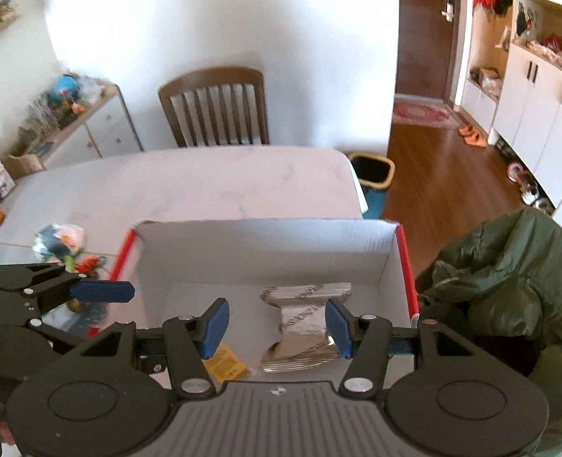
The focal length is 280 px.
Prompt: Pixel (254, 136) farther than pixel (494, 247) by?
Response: Approx. 73.2 cm.

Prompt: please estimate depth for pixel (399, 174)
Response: Approx. 165.3 cm.

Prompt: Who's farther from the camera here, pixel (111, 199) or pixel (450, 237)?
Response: Pixel (450, 237).

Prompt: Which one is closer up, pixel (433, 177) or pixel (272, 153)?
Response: Pixel (272, 153).

